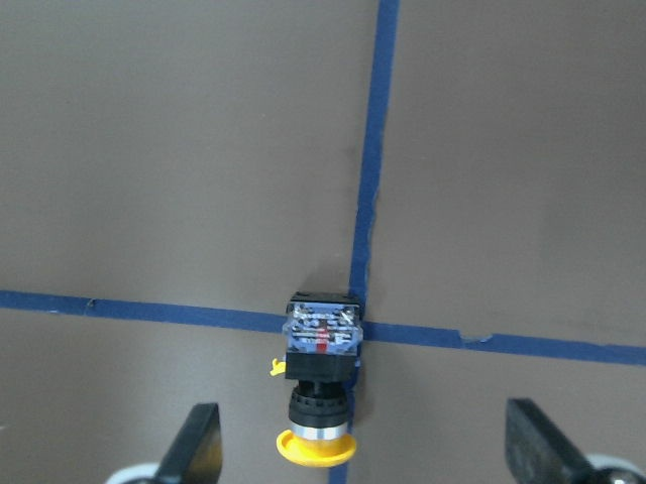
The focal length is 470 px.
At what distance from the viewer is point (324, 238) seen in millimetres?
236

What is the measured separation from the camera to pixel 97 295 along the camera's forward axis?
0.803 ft

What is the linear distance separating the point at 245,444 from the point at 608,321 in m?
0.196

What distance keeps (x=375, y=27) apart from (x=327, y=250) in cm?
11.1

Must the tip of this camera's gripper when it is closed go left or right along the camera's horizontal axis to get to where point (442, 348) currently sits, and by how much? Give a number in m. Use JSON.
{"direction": "right", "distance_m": 0.048}

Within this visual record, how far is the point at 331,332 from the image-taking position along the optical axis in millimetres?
211

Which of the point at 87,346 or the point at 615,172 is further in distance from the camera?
the point at 87,346

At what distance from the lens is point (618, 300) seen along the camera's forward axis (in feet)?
0.761

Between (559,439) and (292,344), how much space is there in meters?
0.120

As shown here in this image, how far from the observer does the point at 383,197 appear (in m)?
0.233

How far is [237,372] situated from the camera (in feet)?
0.803

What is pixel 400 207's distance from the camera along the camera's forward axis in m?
0.233

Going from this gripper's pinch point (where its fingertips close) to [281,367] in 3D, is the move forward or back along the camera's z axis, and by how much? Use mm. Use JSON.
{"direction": "forward", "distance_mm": 67}

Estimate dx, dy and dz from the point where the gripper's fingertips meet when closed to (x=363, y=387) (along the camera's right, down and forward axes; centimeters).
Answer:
(0.8, 1.7, 8.2)

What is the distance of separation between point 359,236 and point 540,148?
3.83 inches

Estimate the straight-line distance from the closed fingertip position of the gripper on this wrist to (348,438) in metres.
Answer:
0.076

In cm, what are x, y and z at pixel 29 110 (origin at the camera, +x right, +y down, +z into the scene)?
(-15.0, -6.8, 23.8)

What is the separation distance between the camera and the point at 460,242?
23.3 centimetres

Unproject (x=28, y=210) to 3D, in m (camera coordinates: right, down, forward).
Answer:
(-0.154, -0.017, 0.243)

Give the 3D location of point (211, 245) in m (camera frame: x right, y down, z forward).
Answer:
(-0.058, 0.001, 0.239)

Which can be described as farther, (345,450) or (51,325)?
(51,325)

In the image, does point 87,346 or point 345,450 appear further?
point 87,346

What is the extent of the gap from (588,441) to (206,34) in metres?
0.282

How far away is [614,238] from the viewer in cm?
22.9
